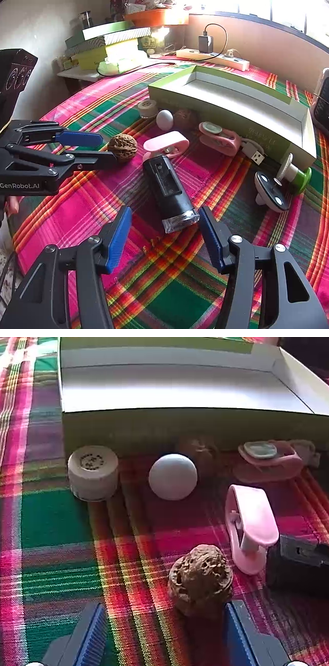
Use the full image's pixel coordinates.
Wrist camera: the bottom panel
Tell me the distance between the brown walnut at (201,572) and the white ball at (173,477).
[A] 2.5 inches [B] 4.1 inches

A

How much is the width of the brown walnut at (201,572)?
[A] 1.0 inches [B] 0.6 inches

A

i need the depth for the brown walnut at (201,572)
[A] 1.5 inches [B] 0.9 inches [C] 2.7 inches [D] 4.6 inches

D

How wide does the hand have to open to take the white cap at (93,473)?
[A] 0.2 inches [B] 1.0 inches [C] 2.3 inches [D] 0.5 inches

B

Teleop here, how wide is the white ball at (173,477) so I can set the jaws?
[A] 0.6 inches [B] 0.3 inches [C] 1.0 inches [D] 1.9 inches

C

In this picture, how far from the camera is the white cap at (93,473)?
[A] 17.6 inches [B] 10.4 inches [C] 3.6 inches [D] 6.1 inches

D

